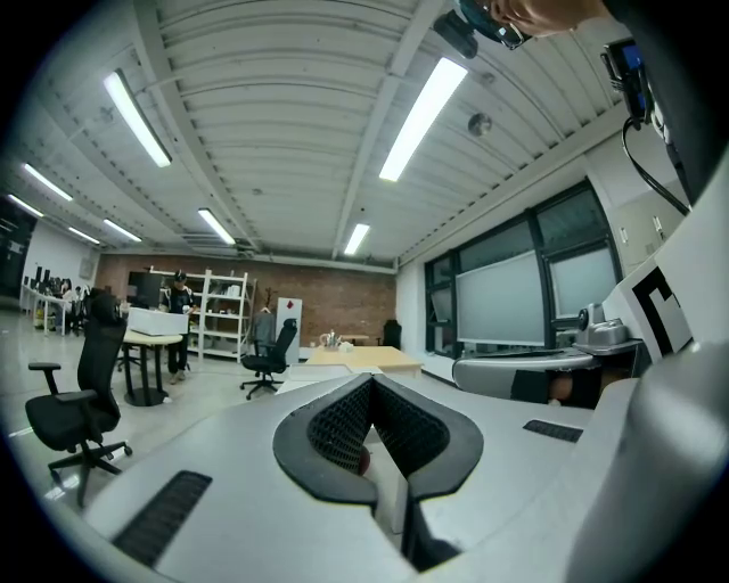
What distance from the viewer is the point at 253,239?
3274mm

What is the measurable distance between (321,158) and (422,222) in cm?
199.4

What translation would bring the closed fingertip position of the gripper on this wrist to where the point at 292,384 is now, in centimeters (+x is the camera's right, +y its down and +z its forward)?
(-40.7, 43.5, 66.4)

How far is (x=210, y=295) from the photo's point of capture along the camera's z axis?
10.041 ft

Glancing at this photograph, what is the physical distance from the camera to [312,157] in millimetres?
1630

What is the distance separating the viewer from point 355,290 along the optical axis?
15.343ft

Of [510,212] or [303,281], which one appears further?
[303,281]

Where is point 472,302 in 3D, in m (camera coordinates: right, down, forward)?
(1.797, 0.234, 2.790)

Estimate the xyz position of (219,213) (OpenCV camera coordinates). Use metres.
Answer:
(-2.804, -1.409, 2.452)

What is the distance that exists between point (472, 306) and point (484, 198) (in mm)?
1783

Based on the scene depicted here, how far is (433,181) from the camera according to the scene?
1956 mm

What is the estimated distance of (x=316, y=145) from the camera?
1.467 m

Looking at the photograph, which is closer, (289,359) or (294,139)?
(294,139)

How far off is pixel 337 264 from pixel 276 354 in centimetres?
268.0

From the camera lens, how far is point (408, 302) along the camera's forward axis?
4284mm

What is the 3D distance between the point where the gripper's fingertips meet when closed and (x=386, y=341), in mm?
4570

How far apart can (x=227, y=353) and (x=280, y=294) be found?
1.864 metres

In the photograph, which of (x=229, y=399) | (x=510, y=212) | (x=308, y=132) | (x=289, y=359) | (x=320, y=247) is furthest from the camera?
(x=320, y=247)

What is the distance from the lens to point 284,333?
244.9 cm

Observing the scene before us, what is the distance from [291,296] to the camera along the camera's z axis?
4136 millimetres

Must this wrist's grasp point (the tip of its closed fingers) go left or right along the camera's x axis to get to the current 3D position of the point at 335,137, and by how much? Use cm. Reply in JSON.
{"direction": "left", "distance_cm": 35.6}

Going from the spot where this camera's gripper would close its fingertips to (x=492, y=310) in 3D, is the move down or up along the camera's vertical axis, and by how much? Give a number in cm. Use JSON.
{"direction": "down", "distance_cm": 28.2}

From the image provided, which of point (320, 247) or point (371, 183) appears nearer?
point (371, 183)

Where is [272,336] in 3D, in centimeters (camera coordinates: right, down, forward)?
(-211.2, 103.1, 339.0)

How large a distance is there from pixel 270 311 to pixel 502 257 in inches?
190.82

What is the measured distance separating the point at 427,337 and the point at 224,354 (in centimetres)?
457.3

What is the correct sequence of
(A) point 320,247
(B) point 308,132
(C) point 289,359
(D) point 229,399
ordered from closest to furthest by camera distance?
(B) point 308,132 < (D) point 229,399 < (C) point 289,359 < (A) point 320,247
